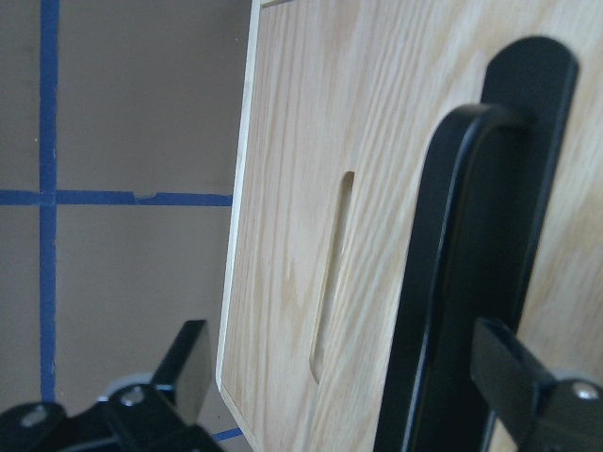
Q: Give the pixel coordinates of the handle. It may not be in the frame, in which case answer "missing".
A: 462,283
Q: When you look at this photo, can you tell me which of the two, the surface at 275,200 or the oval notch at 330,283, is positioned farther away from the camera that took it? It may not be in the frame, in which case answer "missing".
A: the surface at 275,200
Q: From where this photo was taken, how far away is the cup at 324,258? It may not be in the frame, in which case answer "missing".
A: missing
